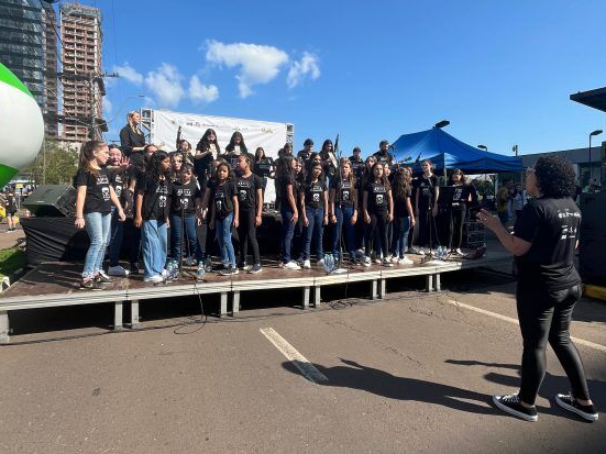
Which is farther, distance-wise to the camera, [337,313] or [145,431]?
[337,313]

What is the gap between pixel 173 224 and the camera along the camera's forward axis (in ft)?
20.9

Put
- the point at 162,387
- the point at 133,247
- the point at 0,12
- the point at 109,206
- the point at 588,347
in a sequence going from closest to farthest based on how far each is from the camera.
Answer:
the point at 162,387 < the point at 588,347 < the point at 109,206 < the point at 133,247 < the point at 0,12

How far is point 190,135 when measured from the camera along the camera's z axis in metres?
11.7

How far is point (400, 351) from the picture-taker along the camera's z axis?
14.7ft

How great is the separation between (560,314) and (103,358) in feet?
13.8

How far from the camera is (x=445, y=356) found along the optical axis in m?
4.33

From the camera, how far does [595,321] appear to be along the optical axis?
5.64m

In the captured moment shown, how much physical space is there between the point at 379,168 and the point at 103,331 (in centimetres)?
510

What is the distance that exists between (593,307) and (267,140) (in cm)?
945

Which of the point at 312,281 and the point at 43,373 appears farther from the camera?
the point at 312,281

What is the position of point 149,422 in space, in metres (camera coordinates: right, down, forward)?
(-1.13, 1.44, 2.97)

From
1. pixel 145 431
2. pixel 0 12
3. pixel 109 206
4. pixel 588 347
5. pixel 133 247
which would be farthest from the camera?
pixel 0 12

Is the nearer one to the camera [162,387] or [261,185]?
[162,387]

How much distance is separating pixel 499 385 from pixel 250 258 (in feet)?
17.5

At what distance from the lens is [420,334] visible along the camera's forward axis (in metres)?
5.05

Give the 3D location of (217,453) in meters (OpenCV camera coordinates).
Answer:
(-0.56, 1.47, 2.62)

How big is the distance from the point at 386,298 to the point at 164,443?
4.75 m

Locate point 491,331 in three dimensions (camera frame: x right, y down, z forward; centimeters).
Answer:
(244, 135, 519)

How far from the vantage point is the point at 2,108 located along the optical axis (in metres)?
3.99

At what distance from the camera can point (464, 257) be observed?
827cm

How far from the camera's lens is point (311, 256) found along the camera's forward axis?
27.9 feet

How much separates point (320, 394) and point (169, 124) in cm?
970
